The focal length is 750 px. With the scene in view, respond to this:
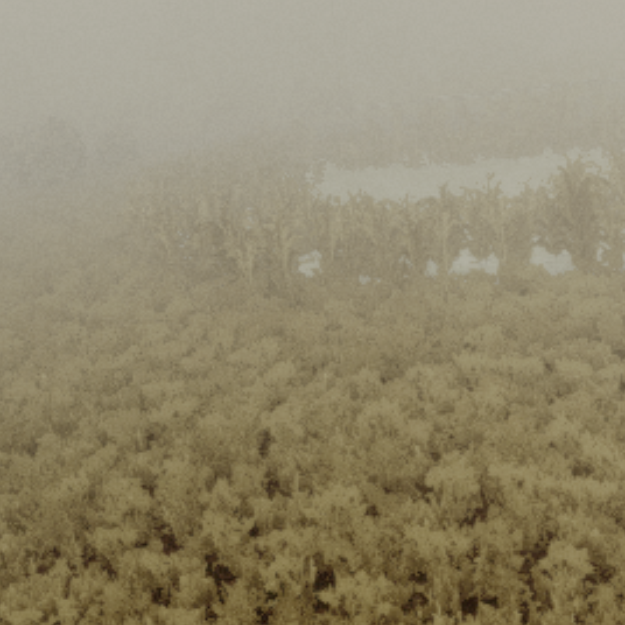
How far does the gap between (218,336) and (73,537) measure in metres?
5.05

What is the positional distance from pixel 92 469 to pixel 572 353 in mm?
6643

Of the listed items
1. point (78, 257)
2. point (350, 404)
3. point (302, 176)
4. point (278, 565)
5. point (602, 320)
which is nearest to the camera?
point (278, 565)

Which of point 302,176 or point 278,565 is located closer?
point 278,565

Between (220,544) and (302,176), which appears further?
(302,176)

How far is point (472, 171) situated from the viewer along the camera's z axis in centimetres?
2870

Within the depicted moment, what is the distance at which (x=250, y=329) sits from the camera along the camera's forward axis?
42.5ft

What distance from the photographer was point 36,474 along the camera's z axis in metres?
9.70

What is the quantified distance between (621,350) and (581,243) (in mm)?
3850

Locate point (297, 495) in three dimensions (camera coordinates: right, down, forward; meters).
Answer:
(-0.18, 2.00, 8.98)

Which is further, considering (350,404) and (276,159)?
(276,159)

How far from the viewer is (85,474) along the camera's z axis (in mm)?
9188

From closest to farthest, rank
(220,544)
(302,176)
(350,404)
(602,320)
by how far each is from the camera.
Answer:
(220,544)
(350,404)
(602,320)
(302,176)

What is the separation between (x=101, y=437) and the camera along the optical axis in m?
11.2

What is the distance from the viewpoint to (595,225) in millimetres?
15540

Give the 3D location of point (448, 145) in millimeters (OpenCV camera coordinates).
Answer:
(5138, -6420, 27614)

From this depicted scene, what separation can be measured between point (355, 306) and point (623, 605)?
8682mm

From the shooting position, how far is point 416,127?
30777 mm

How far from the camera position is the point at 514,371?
408 inches

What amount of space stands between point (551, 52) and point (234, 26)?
33.8m

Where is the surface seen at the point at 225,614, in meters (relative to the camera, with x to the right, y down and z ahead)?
(-0.80, 2.65, 7.28)
